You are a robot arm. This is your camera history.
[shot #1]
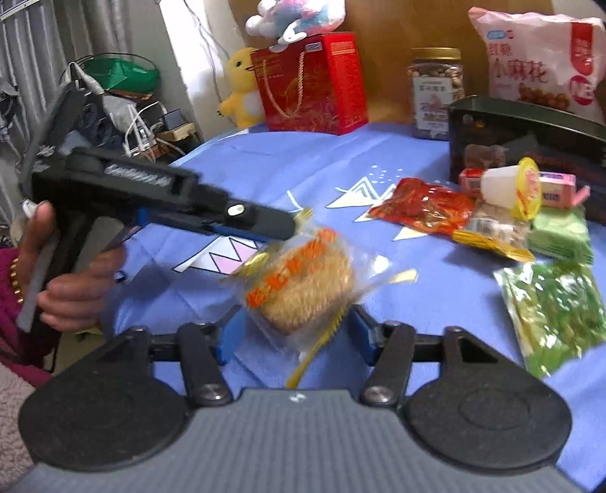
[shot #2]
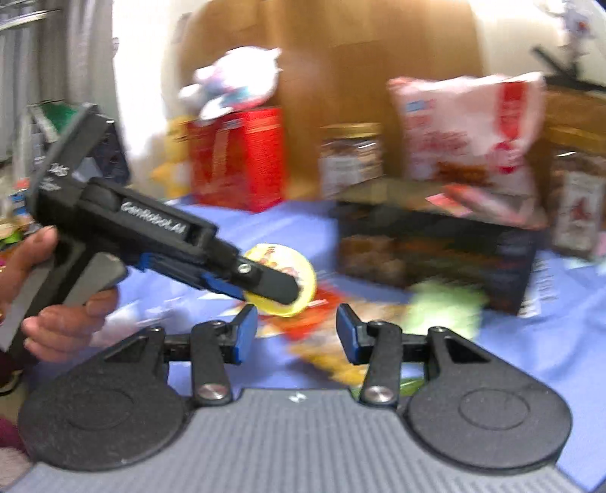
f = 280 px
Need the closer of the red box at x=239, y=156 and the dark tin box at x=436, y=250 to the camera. the dark tin box
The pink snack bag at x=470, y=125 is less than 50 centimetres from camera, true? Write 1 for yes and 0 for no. 1
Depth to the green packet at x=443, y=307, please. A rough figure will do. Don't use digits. nineteen centimetres
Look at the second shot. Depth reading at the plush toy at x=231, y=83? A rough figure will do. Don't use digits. forty-one centimetres
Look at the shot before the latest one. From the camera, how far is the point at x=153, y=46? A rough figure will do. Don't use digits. sixty-four centimetres
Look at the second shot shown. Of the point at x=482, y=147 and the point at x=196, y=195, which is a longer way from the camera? the point at x=196, y=195
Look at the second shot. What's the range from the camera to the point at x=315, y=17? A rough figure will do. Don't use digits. thirty-nine centimetres
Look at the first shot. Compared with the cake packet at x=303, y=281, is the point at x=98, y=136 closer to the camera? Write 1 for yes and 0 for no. 0
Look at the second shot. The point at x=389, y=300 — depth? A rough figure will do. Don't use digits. twenty-three centimetres
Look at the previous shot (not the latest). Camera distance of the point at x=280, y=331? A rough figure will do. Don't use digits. thirteen centimetres
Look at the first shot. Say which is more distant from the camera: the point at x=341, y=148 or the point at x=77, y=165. the point at x=341, y=148
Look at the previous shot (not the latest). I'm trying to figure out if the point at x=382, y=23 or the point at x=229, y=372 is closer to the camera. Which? the point at x=229, y=372
